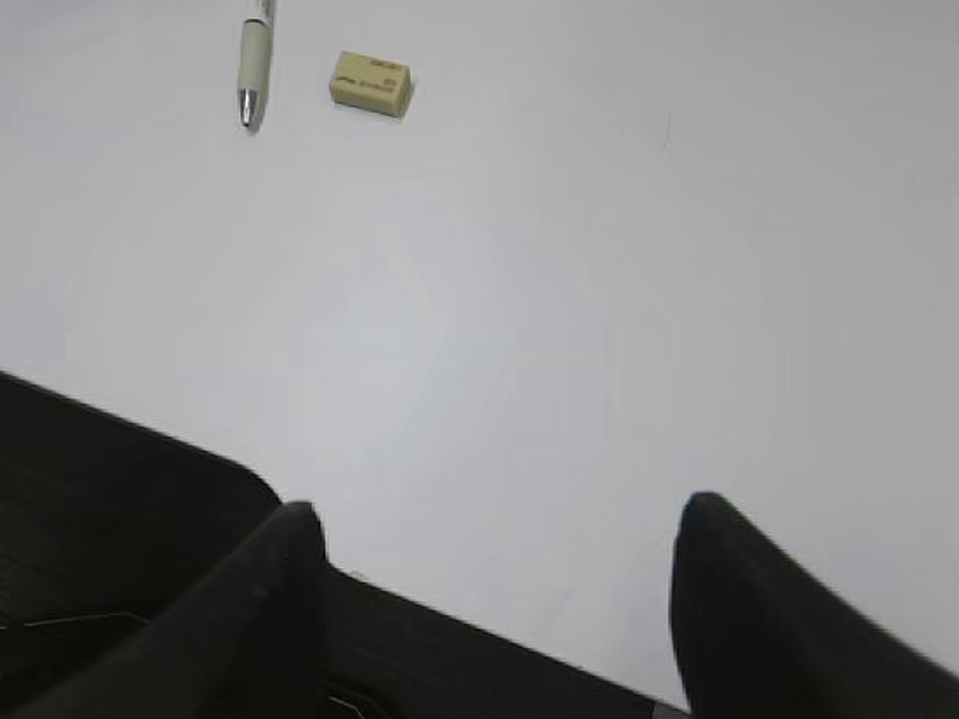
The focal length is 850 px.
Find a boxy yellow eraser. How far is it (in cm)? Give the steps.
Position in the image: (373, 85)
Endpoints: (333, 75), (409, 93)
Apparent size = √((409 - 333)² + (93 - 75)²) = 78 px
Physical size ≈ 3.4 cm
Distance from the camera = focal length · physical size / apparent size = 850 · 3.4 / 78 = 37.1 cm
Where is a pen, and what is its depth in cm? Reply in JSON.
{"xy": [257, 38], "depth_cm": 39.1}
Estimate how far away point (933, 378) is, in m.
0.345
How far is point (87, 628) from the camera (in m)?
0.817
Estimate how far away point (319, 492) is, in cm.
32.9
